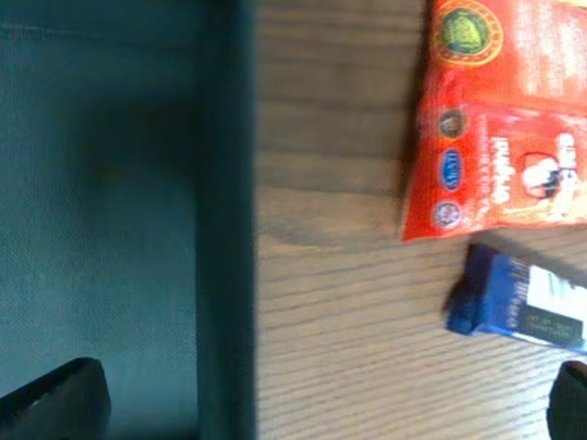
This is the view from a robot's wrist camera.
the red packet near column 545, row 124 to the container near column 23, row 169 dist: 7.1 in.
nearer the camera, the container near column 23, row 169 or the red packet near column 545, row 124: The container.
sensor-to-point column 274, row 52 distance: 7.0 in.
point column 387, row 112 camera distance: 7.6 in.
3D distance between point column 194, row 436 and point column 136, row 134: 4.0 in.
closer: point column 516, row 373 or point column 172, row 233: Point column 172, row 233.
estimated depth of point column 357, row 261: 7.4 in.
